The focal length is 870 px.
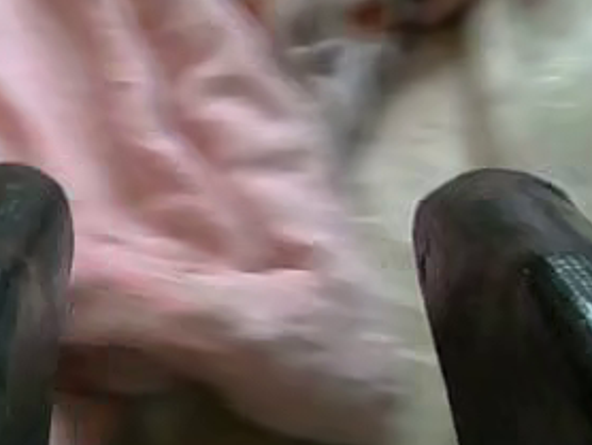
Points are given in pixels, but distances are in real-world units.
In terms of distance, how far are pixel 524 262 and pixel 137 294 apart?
163 millimetres

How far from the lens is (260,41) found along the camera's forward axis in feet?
1.07

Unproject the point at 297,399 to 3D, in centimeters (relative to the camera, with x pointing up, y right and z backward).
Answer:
(-5.0, 0.0, -25.1)

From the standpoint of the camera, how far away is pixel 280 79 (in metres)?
0.32

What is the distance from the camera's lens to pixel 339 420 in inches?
10.36

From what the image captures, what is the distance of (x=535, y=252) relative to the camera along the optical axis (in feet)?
0.26

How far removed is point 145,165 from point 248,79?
2.16 inches

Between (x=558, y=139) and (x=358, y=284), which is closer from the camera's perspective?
(x=358, y=284)

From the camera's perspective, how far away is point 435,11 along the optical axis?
40.3 centimetres

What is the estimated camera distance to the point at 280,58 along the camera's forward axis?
327mm

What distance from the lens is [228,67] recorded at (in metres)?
0.31

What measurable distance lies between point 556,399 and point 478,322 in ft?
0.06

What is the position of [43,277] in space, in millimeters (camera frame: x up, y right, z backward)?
(-6, -25, -83)

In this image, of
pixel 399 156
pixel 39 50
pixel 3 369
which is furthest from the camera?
pixel 399 156

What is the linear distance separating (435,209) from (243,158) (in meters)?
0.19

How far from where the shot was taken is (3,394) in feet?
0.21

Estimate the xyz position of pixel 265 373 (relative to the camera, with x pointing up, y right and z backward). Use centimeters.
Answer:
(-4.2, -0.9, -24.2)

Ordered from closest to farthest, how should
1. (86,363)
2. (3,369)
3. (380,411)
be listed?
(3,369) < (86,363) < (380,411)

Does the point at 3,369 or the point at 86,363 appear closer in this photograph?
the point at 3,369

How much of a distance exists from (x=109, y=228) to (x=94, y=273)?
1.50 inches

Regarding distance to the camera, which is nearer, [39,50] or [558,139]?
[39,50]

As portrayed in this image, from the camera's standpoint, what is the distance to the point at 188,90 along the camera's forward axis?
30.2 centimetres

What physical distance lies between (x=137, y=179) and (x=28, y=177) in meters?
0.18
